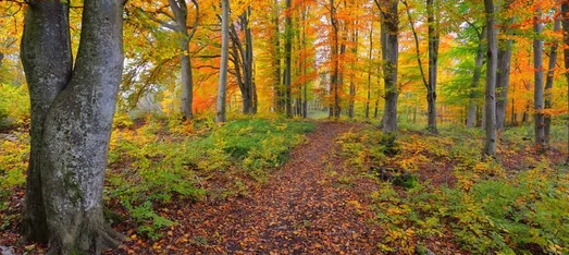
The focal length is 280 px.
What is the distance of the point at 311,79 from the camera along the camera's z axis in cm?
1723

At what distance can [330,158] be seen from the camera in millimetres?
8856

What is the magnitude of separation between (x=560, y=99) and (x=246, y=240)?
19540mm

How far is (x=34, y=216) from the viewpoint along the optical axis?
3.12 m

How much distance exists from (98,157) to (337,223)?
147 inches

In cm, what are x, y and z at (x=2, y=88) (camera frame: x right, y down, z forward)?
(-1051, -144, 976)

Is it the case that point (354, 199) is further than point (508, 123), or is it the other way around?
point (508, 123)

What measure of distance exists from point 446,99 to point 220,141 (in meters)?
20.4

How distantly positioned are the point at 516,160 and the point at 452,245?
8.23m

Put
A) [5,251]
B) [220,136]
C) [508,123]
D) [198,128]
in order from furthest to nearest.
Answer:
[508,123]
[198,128]
[220,136]
[5,251]

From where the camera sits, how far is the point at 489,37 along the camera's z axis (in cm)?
868

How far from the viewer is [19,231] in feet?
10.7

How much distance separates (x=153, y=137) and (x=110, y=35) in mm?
5498

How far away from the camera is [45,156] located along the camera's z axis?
2.92m

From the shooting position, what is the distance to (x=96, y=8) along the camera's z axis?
3.09 m

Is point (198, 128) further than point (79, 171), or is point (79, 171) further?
point (198, 128)

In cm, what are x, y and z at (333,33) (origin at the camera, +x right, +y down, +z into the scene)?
(280, -543, 1596)

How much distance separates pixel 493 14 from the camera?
838 centimetres

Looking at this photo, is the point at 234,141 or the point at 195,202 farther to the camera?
the point at 234,141

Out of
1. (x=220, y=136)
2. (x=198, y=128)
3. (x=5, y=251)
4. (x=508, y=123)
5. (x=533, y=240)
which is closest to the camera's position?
(x=5, y=251)

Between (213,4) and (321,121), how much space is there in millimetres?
8665

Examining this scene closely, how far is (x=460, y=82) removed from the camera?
1948cm

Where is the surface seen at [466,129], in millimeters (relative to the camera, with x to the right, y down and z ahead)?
(11048, 93, 17339)
